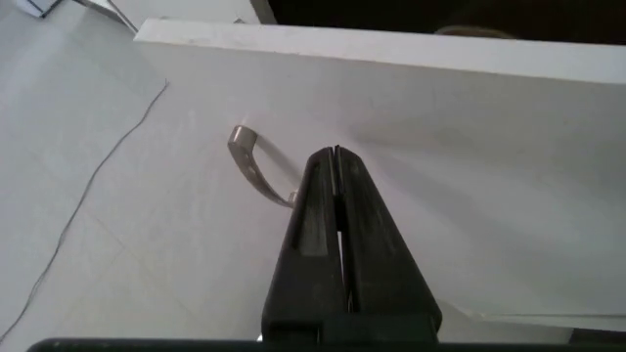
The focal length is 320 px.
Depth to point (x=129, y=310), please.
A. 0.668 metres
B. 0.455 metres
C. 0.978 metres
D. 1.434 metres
C. 0.978 metres
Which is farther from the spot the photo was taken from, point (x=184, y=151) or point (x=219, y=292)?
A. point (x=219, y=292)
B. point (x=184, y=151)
B. point (x=184, y=151)
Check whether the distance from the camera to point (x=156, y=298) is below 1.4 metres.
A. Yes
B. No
A. Yes
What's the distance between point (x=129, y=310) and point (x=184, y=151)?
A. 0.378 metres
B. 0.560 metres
B. 0.560 metres
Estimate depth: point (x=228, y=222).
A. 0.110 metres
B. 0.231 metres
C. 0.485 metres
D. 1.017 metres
D. 1.017 metres
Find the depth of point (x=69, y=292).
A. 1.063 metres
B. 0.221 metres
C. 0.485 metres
A. 1.063 metres
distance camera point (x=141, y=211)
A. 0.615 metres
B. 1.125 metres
B. 1.125 metres
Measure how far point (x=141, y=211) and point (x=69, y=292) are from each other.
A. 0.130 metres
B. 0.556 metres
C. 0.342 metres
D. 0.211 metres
C. 0.342 metres
